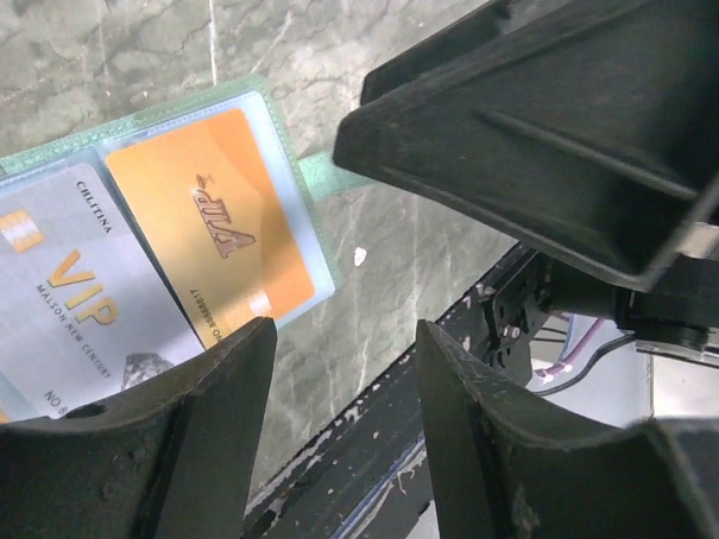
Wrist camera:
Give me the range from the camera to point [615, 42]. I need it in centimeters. 9.3 cm.
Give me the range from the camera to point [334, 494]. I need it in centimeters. 25.8 cm.
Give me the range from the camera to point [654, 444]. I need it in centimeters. 3.6 cm.
